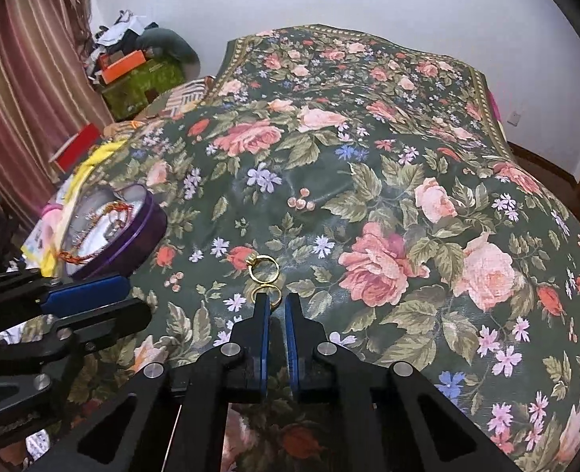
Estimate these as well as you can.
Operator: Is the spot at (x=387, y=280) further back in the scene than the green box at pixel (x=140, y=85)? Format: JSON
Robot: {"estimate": false}
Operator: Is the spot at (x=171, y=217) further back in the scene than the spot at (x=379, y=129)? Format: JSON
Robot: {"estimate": false}
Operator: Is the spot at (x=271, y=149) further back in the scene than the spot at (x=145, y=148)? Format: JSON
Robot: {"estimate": false}
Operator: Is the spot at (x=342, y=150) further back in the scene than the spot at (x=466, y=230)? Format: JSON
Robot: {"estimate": true}
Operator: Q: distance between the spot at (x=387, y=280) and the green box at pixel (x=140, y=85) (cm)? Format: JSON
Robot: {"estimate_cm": 161.7}
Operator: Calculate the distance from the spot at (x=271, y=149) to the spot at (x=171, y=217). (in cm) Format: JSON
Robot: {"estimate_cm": 10.4}
